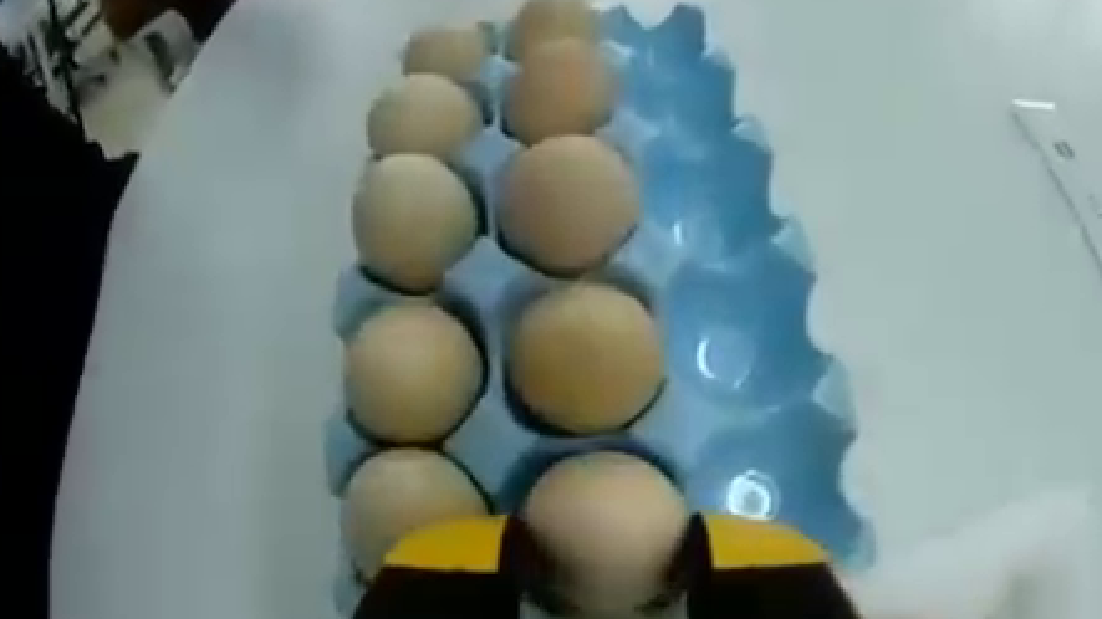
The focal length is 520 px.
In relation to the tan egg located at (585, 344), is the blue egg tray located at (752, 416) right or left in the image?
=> right
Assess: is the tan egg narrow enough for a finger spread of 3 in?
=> Yep
